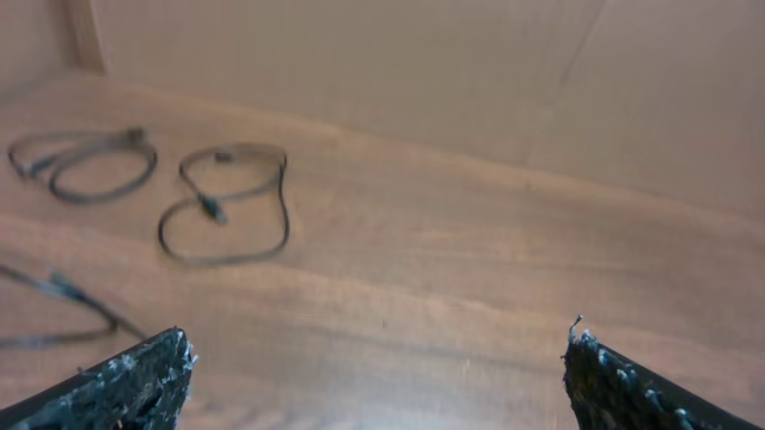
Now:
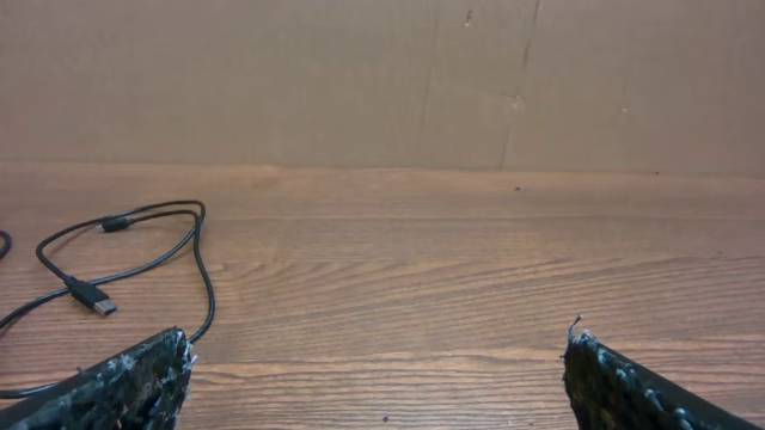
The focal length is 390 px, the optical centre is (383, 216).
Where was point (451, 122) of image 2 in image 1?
[488, 119]
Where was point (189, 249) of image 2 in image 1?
[275, 185]
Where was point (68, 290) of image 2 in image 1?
[199, 201]
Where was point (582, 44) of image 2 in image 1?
[618, 77]
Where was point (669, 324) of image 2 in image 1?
[594, 316]
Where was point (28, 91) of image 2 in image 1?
[165, 32]
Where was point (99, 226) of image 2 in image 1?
[214, 155]
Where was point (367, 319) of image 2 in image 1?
[386, 264]
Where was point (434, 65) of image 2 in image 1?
[485, 70]
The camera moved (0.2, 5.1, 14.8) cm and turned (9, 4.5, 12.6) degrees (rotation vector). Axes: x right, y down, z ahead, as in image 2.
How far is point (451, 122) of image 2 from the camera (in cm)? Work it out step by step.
Same point in image 1: (488, 119)
Lens distortion: small
With the camera's turn undone = (488, 119) rotated by (-9, -4.5, -12.6) degrees = (437, 166)
Disparity in y = 166 - 122 = 44 px
Pixels from centre = 166 - 216 = -50 px
Depth = (focal length × move down - pixels from centre × move ahead) / disparity = (390 × 5.1 - (-50) × 14.8) / 44 = (1989 - (-740)) / 44 = 2729 / 44 = 62.0 cm
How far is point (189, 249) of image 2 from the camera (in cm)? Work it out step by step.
Same point in image 1: (275, 185)
Lens distortion: small
With the camera's turn undone = (275, 185) rotated by (-9, -4.5, -12.6) degrees = (243, 274)
Disparity in x = 243 - 189 = 54 px
Pixels from centre = 243 - 383 = -140 px
Depth = (focal length × move right - pixels from centre × move ahead) / disparity = (390 × 0.2 - (-140) × 14.8) / 54 = (78 - (-2072)) / 54 = 2150 / 54 = 39.8 cm
